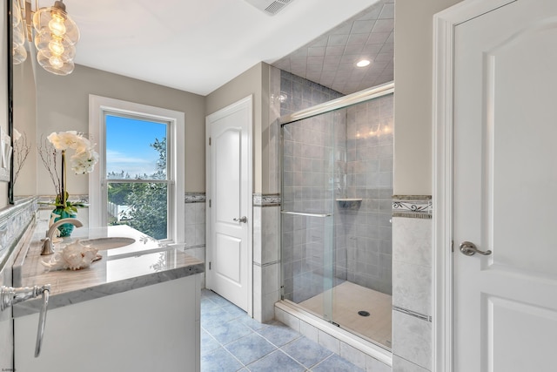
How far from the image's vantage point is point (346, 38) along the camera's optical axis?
2.01m

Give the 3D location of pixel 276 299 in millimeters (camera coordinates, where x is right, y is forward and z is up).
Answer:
(-21, 2465, -1097)

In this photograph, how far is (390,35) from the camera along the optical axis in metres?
1.96

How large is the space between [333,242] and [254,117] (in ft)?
4.77

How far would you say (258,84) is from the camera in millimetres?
2393

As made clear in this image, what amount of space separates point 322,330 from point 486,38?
6.88ft

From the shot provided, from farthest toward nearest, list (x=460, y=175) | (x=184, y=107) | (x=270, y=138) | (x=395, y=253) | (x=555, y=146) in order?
1. (x=184, y=107)
2. (x=270, y=138)
3. (x=395, y=253)
4. (x=460, y=175)
5. (x=555, y=146)

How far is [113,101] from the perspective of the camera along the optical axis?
254 centimetres

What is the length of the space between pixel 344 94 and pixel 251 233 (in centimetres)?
205

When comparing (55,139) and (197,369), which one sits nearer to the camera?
(197,369)

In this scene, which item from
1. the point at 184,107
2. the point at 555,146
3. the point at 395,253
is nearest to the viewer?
the point at 555,146

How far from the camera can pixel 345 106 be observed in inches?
78.2

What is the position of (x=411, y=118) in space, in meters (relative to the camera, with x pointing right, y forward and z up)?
(0.73, 1.39, 0.37)

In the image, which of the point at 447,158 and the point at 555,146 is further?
the point at 447,158

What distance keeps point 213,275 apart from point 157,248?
1.92m

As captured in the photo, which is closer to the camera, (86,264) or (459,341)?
(86,264)

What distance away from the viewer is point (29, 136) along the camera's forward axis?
1.41 metres

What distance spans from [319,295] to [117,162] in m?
2.45

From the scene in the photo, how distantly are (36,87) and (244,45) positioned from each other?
5.62 feet

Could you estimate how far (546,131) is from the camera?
101cm

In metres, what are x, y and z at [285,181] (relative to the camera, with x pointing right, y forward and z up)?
(0.06, 2.51, 0.04)

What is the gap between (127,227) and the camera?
196 centimetres

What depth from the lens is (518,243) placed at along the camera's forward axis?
108cm
